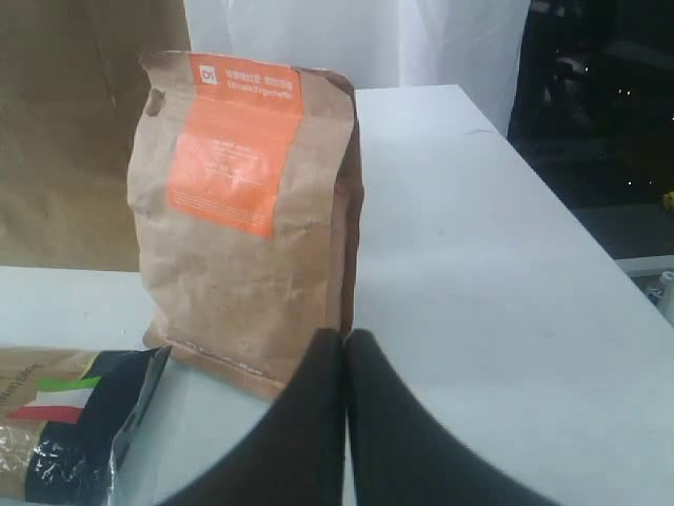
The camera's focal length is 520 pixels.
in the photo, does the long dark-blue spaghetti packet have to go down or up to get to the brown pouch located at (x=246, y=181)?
Up
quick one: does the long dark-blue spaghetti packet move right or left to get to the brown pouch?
Right
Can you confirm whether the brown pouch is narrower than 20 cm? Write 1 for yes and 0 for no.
1
